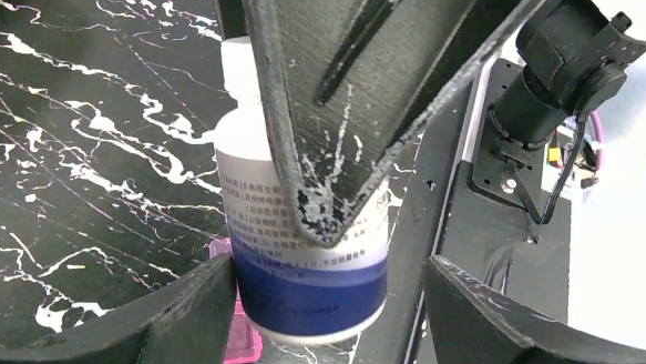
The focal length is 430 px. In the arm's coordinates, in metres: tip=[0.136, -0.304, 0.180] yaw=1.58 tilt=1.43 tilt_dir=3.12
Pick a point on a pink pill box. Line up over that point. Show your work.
Pink pill box: at (243, 350)
Spot straight below the gripper: (329, 266)
Error right in the image ≈ -0.024 m
Error up in the image ≈ 0.007 m (measured in the arm's xy plane; from this camera angle, the point appears below the landing spot)
Image right, in the arm's axes = (cos(yaw), sin(yaw)) = (cos(1.58), sin(1.58)) = (-0.009, 1.000)
Image up, in the arm's axes = (-sin(yaw), cos(yaw)) = (-1.000, -0.009)
Move = error right · image right + error up · image up = -0.024 · (-0.009, 1.000) + 0.007 · (-1.000, -0.009) = (-0.007, -0.024) m
New position = tip + move = (0.136, -0.304) + (-0.007, -0.024) = (0.129, -0.328) m
Length of the move = √((-0.007)² + (-0.024)²) = 0.025 m
Already lined up (within 0.02 m)? 0.025 ≥ 0.02, so no
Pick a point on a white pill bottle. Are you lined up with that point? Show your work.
White pill bottle: at (307, 294)
Spot straight below the gripper: (329, 266)
Error right in the image ≈ -0.011 m
Error up in the image ≈ -0.019 m
Image right, in the arm's axes = (cos(yaw), sin(yaw)) = (cos(1.58), sin(1.58)) = (-0.009, 1.000)
Image up, in the arm's axes = (-sin(yaw), cos(yaw)) = (-1.000, -0.009)
Move = error right · image right + error up · image up = -0.011 · (-0.009, 1.000) + (-0.019) · (-1.000, -0.009) = (0.019, -0.011) m
New position = tip + move = (0.136, -0.304) + (0.019, -0.011) = (0.155, -0.315) m
Length of the move = √(0.019² + (-0.011)²) = 0.022 m
Lined up (within 0.02 m)? 0.022 ≥ 0.02, so no
